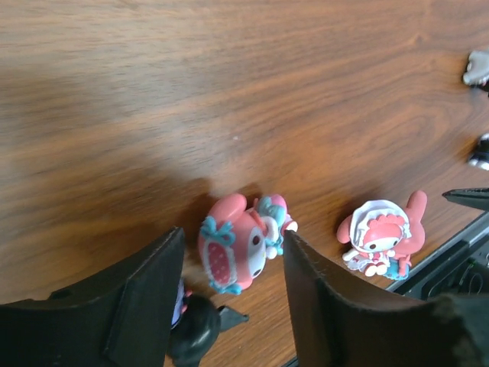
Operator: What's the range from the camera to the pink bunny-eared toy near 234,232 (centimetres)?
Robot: 14.8
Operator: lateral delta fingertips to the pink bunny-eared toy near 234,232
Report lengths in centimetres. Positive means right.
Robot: +0.1
